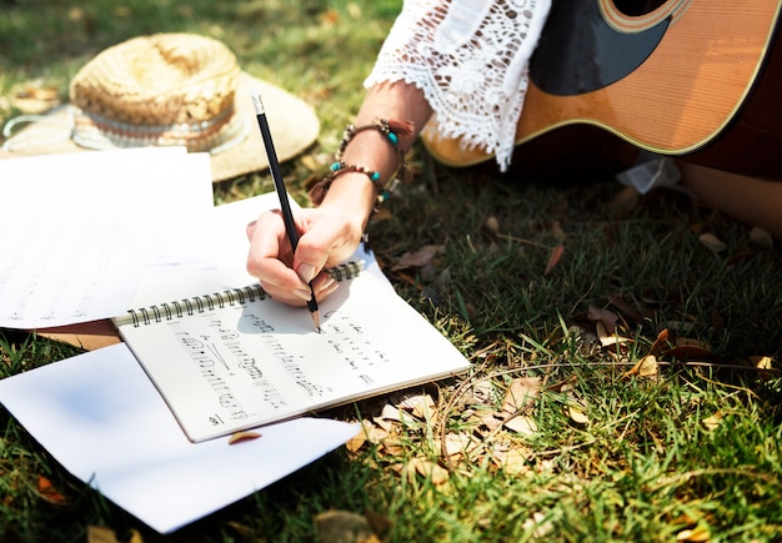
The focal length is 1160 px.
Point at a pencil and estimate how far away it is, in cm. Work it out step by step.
Position in the image: (282, 196)
Opposite edges: (255, 91), (317, 331)
Size in the image = √((317 − 255)² + (331 − 91)²) = 248 px
True size ≈ 17.4 cm
Distance = focal length × true size / size in the image = 1160 × 17.4 / 248 = 81.4 cm
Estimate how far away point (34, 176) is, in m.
0.926
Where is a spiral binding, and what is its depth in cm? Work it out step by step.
Position in the image: (219, 298)
Opposite edges: (116, 323), (361, 269)
Size in the image = √((361 − 116)² + (323 − 269)²) = 251 px
True size ≈ 18.0 cm
Distance = focal length × true size / size in the image = 1160 × 18.0 / 251 = 83.2 cm
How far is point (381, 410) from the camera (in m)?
0.789
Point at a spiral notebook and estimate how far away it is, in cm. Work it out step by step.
Position in the image: (281, 352)
Opposite edges: (141, 362), (449, 342)
Size in the image = √((449 − 141)² + (362 − 342)²) = 309 px
True size ≈ 21.3 cm
Distance = focal length × true size / size in the image = 1160 × 21.3 / 309 = 80.0 cm
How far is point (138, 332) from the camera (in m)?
0.806
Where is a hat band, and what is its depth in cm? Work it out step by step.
Position in the image: (159, 134)
Opposite edges: (73, 132), (246, 132)
Size in the image = 246 − 73 = 173 px
True size ≈ 16.5 cm
Distance = focal length × true size / size in the image = 1160 × 16.5 / 173 = 110.6 cm
